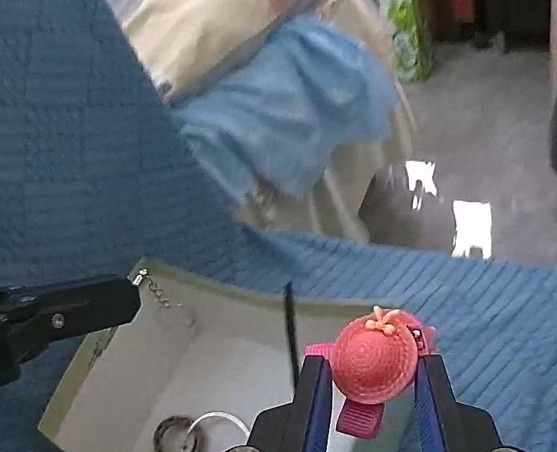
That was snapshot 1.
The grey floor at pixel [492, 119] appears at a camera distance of 1197 millimeters.
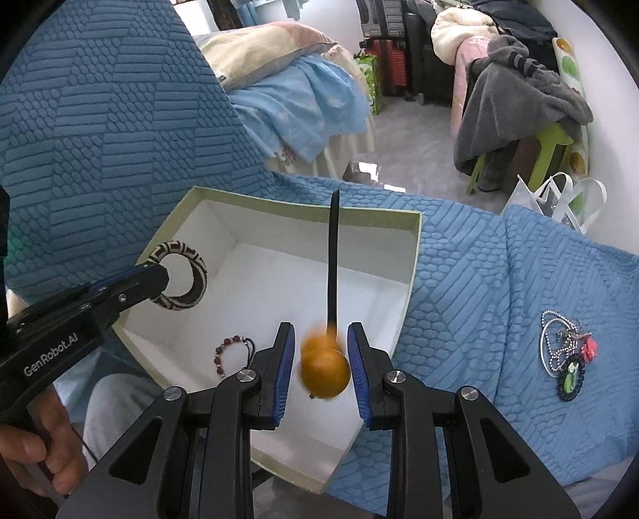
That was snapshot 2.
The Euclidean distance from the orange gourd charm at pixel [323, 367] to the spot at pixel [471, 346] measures 172 millimeters.
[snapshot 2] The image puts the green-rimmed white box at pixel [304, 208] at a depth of 183 millimeters.
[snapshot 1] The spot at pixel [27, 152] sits 337 millimeters from the camera.
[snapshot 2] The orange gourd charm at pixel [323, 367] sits 97 millimeters from the camera.
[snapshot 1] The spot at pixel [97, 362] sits 370 millimeters from the camera.
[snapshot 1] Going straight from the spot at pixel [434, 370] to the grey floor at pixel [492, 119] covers 1273 millimeters.
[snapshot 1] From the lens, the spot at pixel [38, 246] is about 345 millimeters away.
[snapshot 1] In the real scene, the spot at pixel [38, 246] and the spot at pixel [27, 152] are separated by 74 millimeters, point to point.
